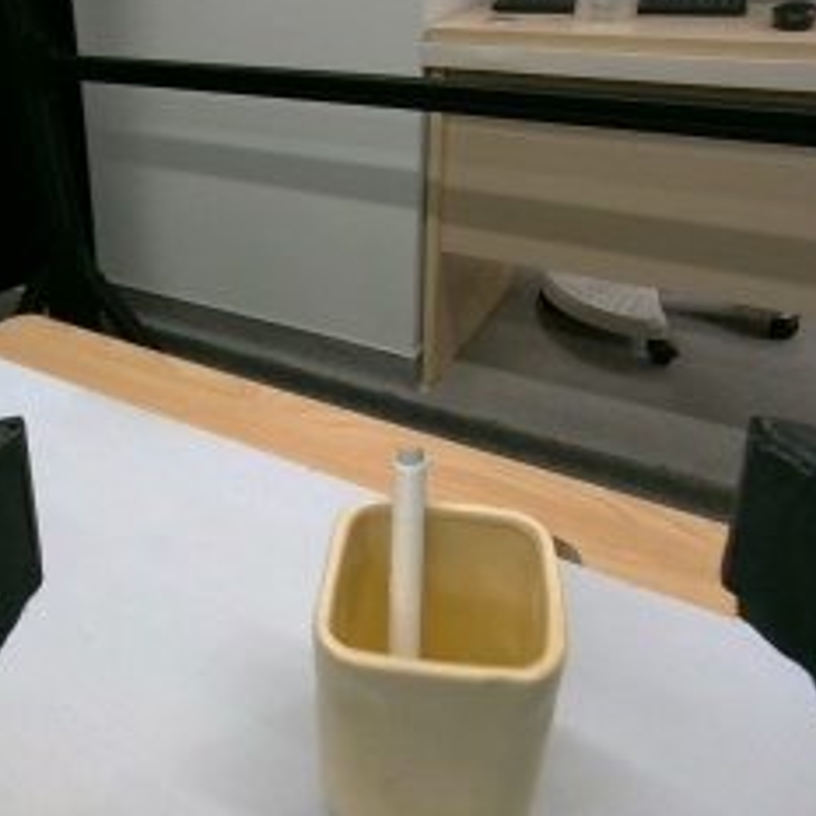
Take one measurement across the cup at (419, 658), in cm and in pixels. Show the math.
Physical span: about 7.7 cm
Endpoints: (316, 658), (562, 658)
Span in the image = 562 - 316 = 246 px
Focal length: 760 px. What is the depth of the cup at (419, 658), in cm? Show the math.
Depth = focal length * physical span / span in the image = 760 * 7.7 / 246 = 23.8 cm
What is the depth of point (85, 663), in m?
0.37
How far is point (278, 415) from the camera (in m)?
0.59
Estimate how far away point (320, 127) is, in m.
1.54
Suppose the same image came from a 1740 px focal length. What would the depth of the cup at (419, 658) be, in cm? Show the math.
Depth = focal length * physical span / span in the image = 1740 * 7.7 / 246 = 54.5 cm
